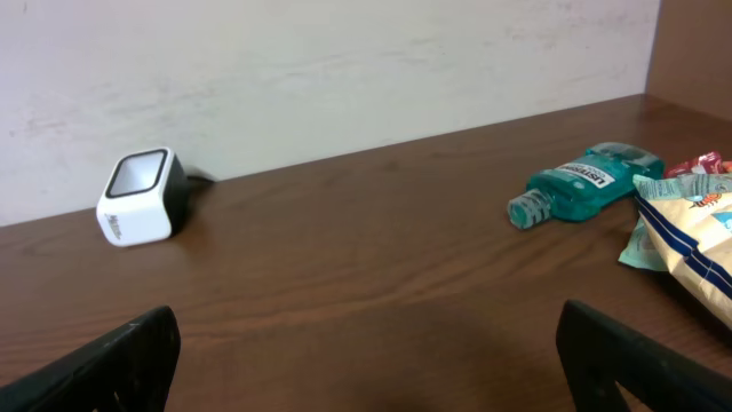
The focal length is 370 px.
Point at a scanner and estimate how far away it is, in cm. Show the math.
Location: (142, 197)
Endpoints: (97, 208), (189, 187)
Span in the image = √((189 - 97)² + (208 - 187)²) = 94 px
Physical span ≈ 11.9 cm
Depth = focal length × physical span / span in the image = 370 × 11.9 / 94 = 46.8 cm
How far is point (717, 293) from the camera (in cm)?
21.6
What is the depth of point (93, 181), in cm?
59.0
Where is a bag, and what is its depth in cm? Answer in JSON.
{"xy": [686, 234], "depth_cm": 23.9}
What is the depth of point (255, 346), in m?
0.304
